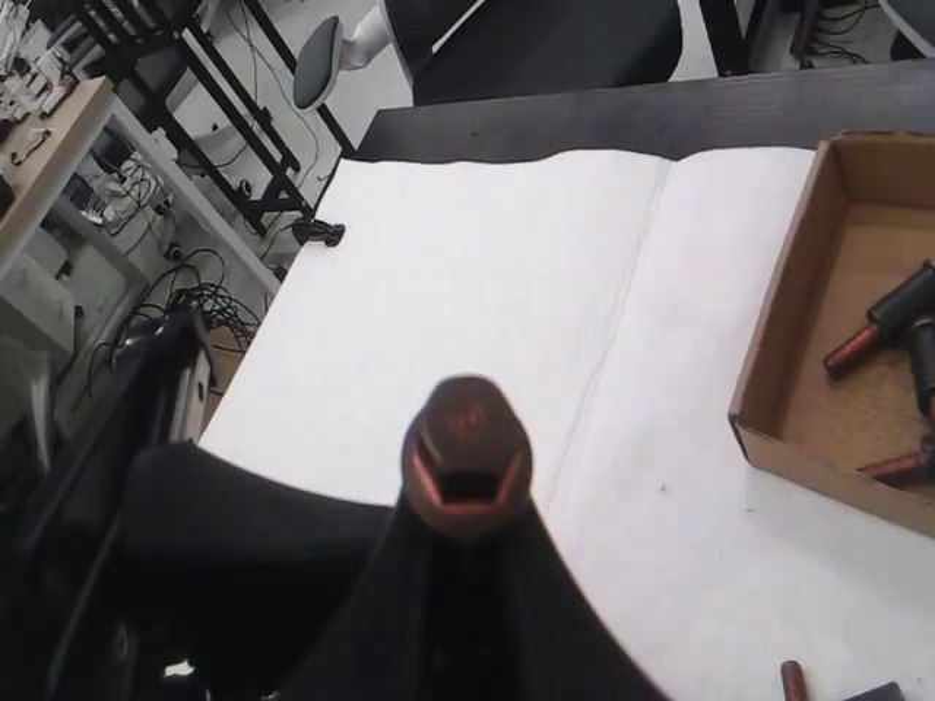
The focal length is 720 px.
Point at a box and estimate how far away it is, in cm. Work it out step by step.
Location: (862, 232)
Opposite edges: (832, 140), (832, 497)
Span in pixels = 497 − 140 = 357 px
Actual span ≈ 18.1 cm
Distance = focal length × actual span / span in pixels = 720 × 18.1 / 357 = 36.5 cm
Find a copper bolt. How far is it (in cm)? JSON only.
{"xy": [791, 678], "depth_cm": 29.9}
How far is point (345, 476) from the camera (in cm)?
49.2
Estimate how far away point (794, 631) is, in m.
0.309
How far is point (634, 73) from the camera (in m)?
0.871
